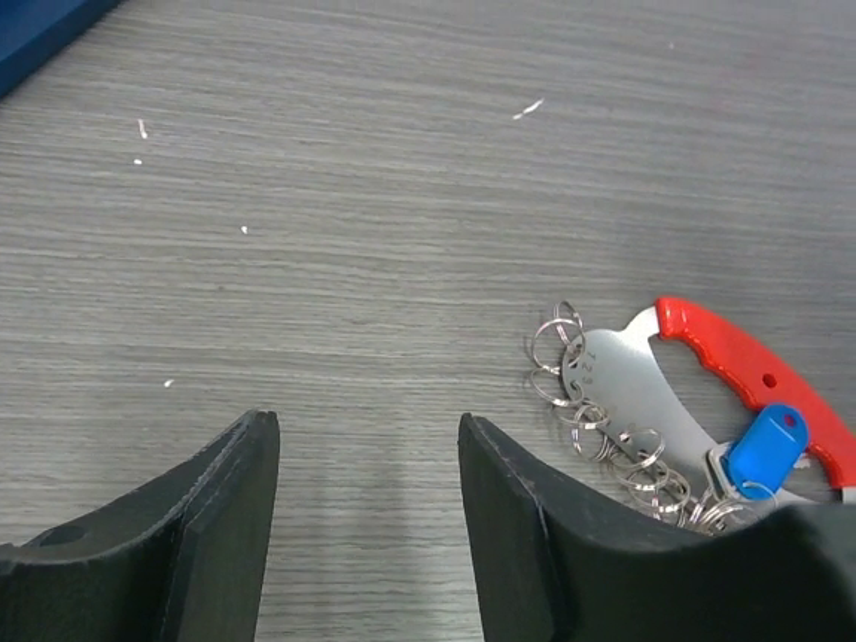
Someone sees this photo reflected in a mirror. Which half, right or left, should they look at to find the blue tag at pixel <761, 461>?
left
Suppose a robot drags the red curved handle a little to the left. Relative to the image, is that away from the centre or toward the centre?
toward the centre
Compared with the spot now at the image centre, does the red curved handle slip out of the picture later or earlier when the camera turns right?
later
Would shoving the blue tag at pixel <761, 461> leftward bring it closer to the middle of the picture?
yes
